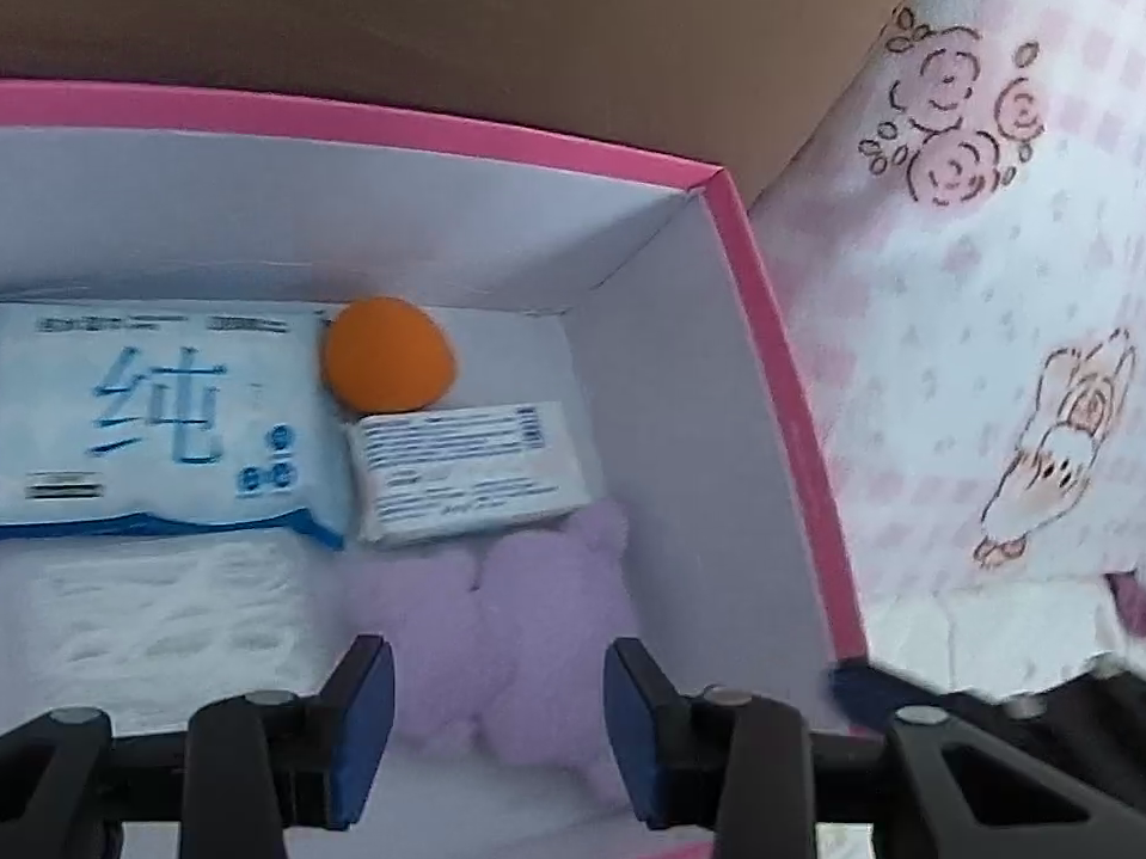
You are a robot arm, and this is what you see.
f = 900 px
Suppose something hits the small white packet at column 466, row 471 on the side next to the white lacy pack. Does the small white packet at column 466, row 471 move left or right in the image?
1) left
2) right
2

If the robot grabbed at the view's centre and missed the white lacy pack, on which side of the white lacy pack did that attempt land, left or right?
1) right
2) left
1

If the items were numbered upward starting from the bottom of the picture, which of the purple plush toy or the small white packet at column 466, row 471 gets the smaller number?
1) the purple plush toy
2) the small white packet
1

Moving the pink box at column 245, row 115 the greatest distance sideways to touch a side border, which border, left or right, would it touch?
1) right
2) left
1

